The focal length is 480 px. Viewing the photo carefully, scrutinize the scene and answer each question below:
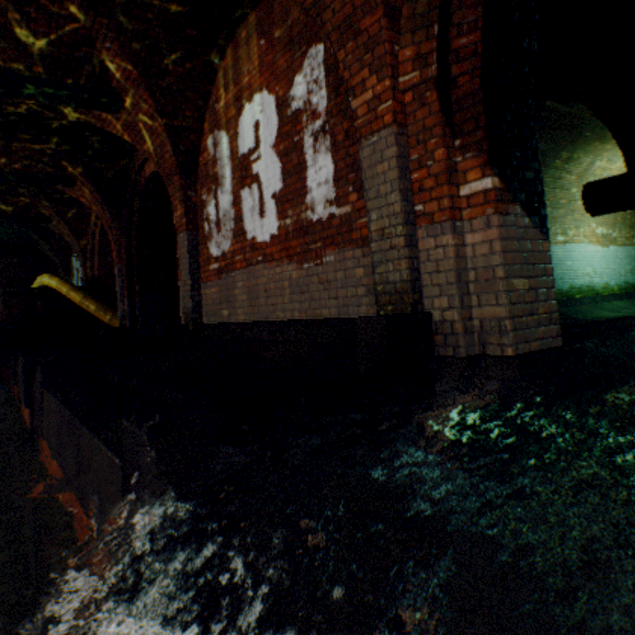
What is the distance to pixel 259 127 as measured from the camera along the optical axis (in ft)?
19.9

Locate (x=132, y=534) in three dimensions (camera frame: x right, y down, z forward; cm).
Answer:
(-97, 111, 270)

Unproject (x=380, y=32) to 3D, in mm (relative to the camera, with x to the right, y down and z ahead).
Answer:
(513, -2330, 3691)

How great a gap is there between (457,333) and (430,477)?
54.8 inches

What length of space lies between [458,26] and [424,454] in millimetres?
3054

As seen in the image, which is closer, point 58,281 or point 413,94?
point 413,94

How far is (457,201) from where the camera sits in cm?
360

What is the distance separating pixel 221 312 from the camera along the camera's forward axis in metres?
7.46

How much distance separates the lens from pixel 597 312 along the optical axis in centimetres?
1407

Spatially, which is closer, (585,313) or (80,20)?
(80,20)

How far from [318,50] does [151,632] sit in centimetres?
501

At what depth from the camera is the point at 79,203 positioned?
48.7 feet

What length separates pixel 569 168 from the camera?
13205mm

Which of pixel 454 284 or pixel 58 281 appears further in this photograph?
pixel 58 281

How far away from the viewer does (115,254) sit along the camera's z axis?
12.3m

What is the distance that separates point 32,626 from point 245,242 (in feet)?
25.5

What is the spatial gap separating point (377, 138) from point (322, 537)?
312 cm

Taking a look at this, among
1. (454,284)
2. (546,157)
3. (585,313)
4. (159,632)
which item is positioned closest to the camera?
(159,632)

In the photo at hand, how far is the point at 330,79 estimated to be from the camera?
4745mm

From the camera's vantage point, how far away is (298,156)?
535 cm

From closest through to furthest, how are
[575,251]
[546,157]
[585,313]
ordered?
[546,157], [585,313], [575,251]

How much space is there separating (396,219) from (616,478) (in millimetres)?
2253

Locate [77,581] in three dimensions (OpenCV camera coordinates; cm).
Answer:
(-191, 207, 415)
